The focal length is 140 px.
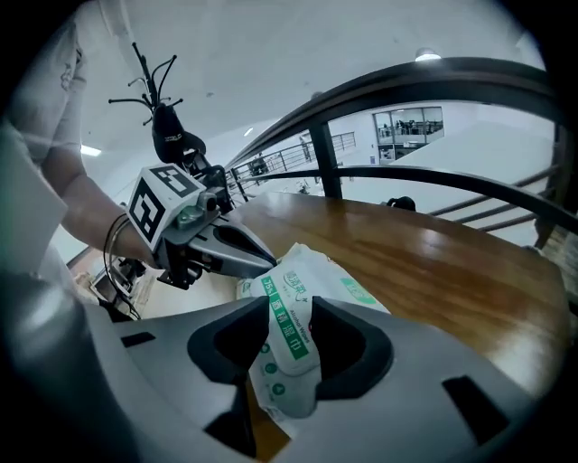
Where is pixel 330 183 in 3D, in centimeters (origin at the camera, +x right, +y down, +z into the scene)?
(15.1, -17.6, 47.1)

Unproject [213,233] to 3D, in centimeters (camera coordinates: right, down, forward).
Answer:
(-9.4, 0.3, 15.9)

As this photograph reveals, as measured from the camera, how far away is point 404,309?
0.355 ft

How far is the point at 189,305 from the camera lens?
210mm

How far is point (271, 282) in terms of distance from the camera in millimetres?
136

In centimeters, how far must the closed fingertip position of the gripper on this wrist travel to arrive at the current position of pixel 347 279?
7.3

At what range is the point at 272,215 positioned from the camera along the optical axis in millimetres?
422

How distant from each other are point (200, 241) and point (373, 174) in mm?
413

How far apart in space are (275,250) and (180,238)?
175mm

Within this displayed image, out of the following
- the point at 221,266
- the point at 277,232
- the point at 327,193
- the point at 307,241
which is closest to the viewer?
the point at 221,266

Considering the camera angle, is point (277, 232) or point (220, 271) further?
point (277, 232)

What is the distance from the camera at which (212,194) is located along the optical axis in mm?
168

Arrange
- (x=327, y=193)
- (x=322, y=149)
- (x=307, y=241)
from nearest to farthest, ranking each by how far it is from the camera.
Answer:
1. (x=307, y=241)
2. (x=322, y=149)
3. (x=327, y=193)

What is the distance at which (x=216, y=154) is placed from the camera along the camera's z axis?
3989 mm

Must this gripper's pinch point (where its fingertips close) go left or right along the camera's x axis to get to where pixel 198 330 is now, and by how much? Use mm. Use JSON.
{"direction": "left", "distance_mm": 35}

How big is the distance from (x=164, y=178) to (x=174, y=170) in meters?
0.032

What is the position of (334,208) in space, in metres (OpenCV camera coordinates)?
(0.115, -0.057, 0.328)

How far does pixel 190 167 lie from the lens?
2.527 ft

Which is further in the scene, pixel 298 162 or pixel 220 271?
pixel 298 162

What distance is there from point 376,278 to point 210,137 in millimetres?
5117

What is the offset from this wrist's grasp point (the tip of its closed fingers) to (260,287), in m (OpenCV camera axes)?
(-0.022, 0.004, 0.027)

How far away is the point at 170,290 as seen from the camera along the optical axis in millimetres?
264

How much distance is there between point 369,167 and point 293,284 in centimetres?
36.4

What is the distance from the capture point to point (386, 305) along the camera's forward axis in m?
0.121

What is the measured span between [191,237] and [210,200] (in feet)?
0.198

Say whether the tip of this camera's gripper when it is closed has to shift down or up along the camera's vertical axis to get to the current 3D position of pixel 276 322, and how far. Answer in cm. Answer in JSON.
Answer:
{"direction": "down", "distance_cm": 2.2}

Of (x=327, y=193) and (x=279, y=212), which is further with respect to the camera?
(x=327, y=193)
